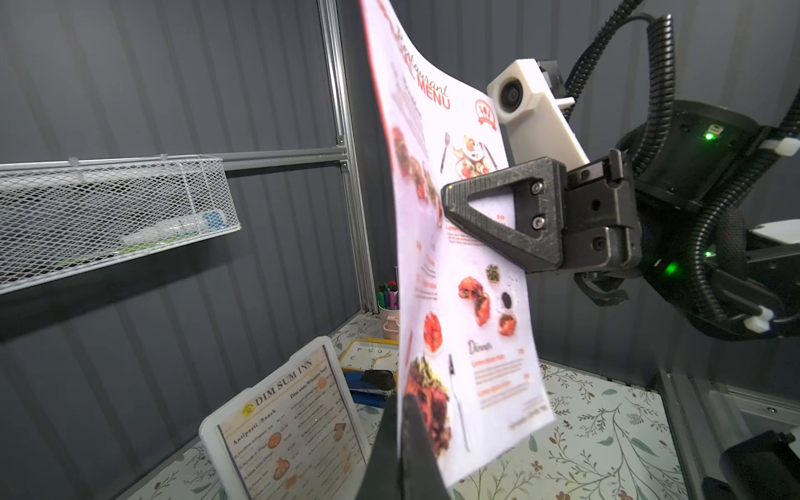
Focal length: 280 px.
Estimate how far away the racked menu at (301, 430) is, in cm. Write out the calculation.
True size ≈ 15.7 cm
Endpoints: (227, 458), (351, 413)
Size in pixels = √((351 − 227)² + (458 − 413)²) = 132 px
Depth = focal length × true size ÷ size in pixels = 280 × 15.7 ÷ 132 = 33.3 cm
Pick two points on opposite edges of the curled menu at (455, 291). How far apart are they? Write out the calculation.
True size ≈ 20.8 cm
Endpoints: (411, 43), (486, 462)
Size in pixels = √((486 − 411)² + (462 − 43)²) = 426 px
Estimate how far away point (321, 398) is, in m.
0.376
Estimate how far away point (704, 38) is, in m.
0.394
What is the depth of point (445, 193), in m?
0.157
